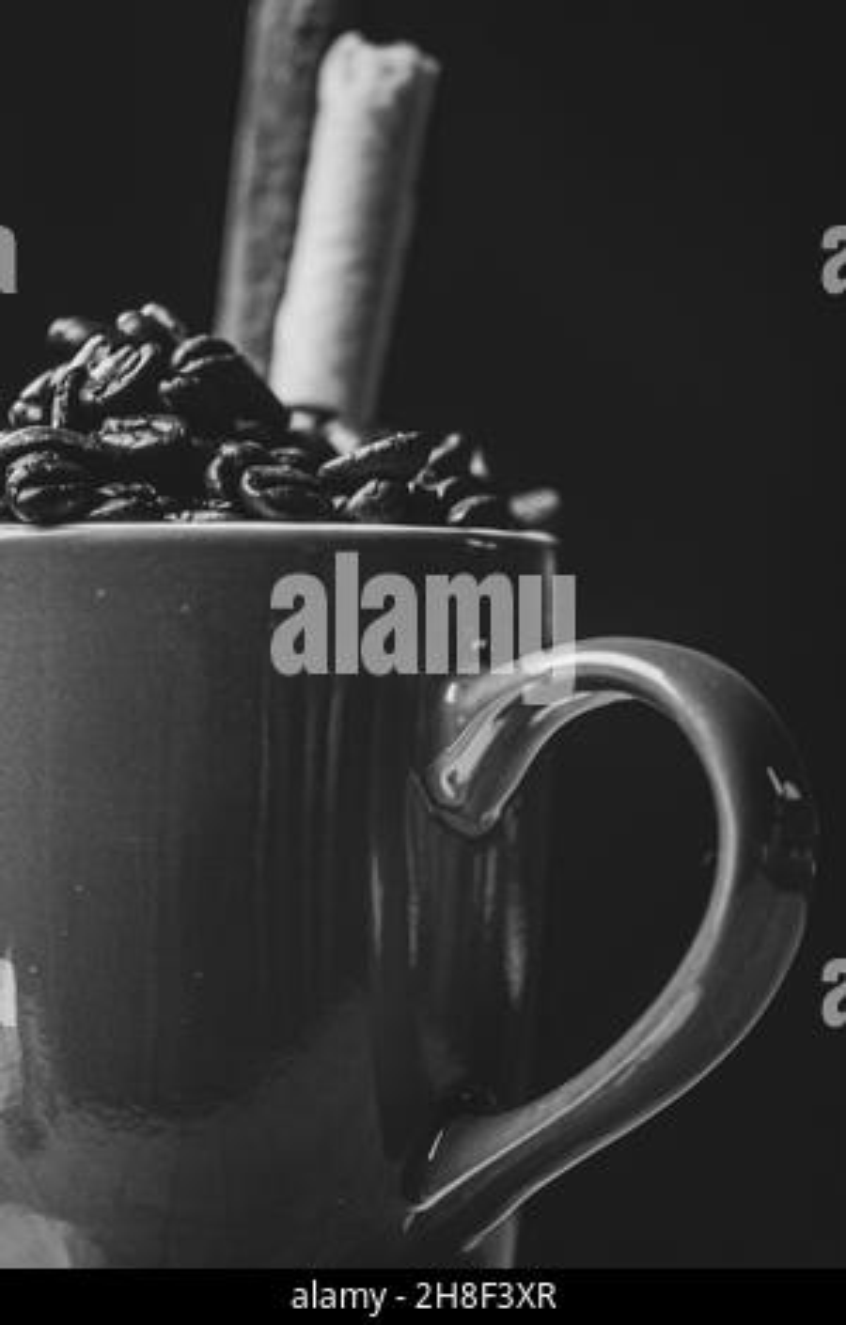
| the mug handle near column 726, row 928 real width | 4 cm. |
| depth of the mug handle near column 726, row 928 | 26 cm. |
